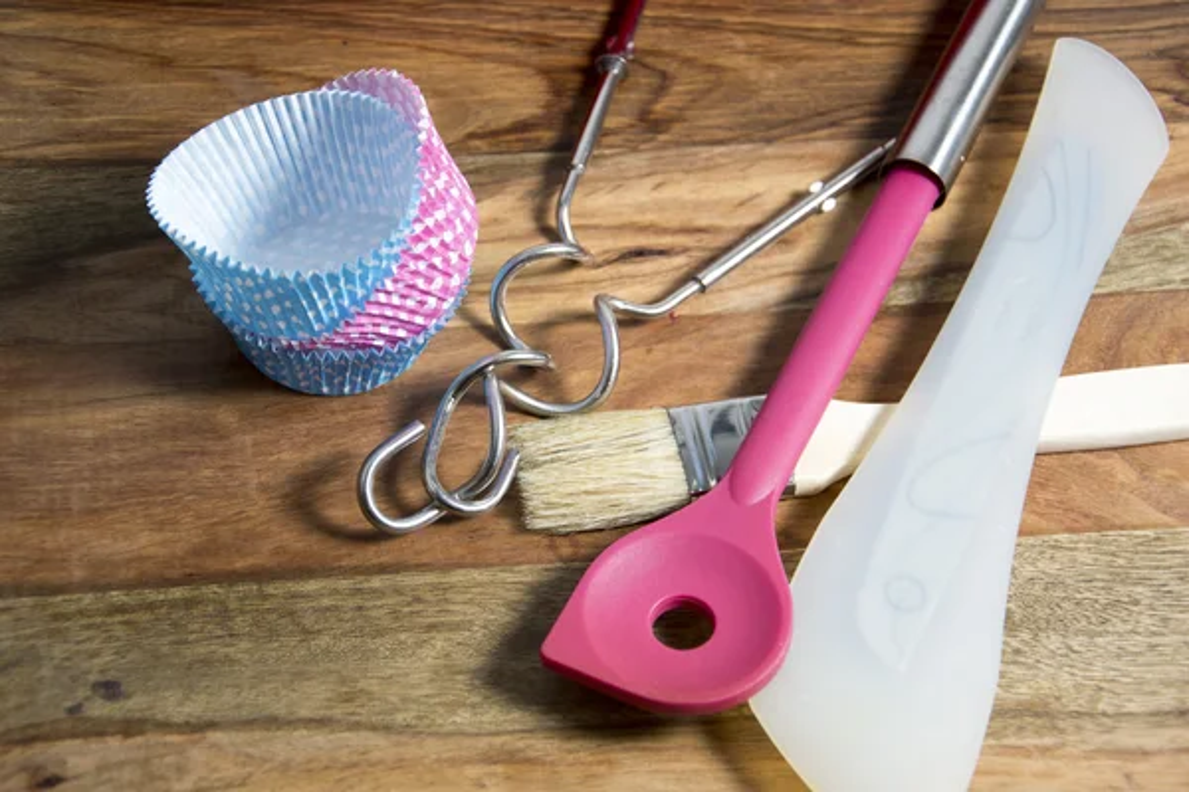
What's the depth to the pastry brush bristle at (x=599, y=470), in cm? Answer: About 53.6cm.
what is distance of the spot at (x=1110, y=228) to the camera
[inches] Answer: It's roughly 23.0in from the lens.
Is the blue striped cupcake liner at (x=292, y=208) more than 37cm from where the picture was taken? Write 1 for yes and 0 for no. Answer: 1
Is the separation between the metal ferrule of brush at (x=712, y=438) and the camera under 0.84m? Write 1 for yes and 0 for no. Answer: 1
